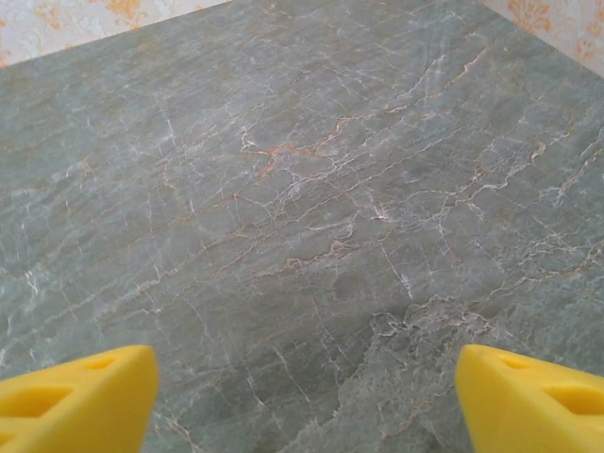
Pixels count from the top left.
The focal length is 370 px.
depth from camera for the spot at pixel (151,153) Approximately 24.9 cm.
Which sits in front relative to the camera, the spot at pixel (28,267) or the spot at pixel (269,430)? Looks like the spot at pixel (269,430).
i need the depth for the spot at pixel (277,113) I'd estimate 25.5 cm.
How much is the distance from the spot at pixel (362,95) to the spot at pixel (586,173)? They're about 13.9 cm apart.
Tell me the distance from the viewpoint to the spot at pixel (586,173). Roughly 18.5 cm from the viewpoint.
Which is farther away in this picture, the spot at pixel (362,95) or the spot at pixel (272,56)? The spot at pixel (272,56) lies farther out.
Tell me the distance between the spot at pixel (151,153) and the spot at pixel (269,430). I get 19.1 cm.
I'm wondering how far the spot at pixel (272,56) is from the spot at pixel (277,113). I'd say 8.2 cm.
